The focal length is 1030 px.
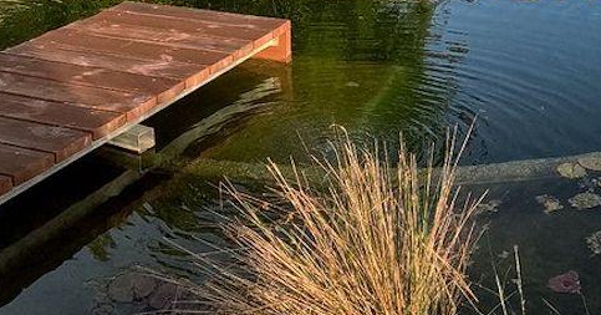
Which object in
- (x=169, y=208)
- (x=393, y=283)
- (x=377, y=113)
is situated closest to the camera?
(x=393, y=283)

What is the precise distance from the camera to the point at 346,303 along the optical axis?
301 cm

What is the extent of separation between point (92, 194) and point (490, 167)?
1.67 meters

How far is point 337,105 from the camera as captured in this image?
523 centimetres

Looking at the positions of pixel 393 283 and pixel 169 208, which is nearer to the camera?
pixel 393 283

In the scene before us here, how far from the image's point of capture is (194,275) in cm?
368

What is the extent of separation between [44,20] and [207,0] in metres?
1.11

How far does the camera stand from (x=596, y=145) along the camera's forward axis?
178 inches

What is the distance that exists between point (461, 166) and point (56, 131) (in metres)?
1.67

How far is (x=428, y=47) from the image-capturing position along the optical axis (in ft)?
19.7

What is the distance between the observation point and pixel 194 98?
554 centimetres

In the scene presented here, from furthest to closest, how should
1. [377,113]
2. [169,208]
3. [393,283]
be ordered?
1. [377,113]
2. [169,208]
3. [393,283]

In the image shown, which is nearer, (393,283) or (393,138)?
(393,283)

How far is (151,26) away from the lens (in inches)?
229

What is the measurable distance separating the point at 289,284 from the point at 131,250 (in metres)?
1.09

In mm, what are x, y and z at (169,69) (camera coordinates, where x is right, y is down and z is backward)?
(-623, -428, -5068)

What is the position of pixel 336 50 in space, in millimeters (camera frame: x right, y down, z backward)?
(217, -634, -6110)

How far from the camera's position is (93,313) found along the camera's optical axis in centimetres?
351

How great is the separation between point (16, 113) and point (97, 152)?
463mm

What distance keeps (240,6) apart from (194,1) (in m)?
0.40

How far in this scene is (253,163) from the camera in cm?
459

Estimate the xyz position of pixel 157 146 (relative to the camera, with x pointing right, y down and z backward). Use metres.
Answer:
(-0.66, -0.05, -4.91)
